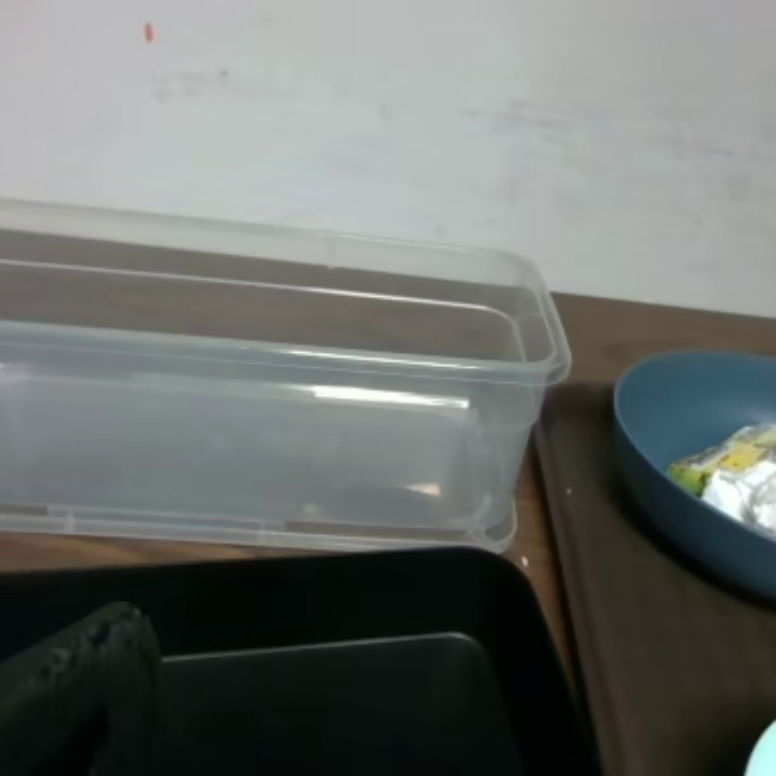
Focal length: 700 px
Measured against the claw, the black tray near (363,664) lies left.
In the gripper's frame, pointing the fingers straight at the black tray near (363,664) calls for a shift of 4.0cm left and 14.3cm down.
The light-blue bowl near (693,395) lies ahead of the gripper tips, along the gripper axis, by 32.0cm.
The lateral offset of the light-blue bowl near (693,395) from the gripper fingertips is 14.1cm right.
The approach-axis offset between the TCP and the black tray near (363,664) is 12.6cm.
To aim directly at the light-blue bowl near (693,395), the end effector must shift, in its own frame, down.
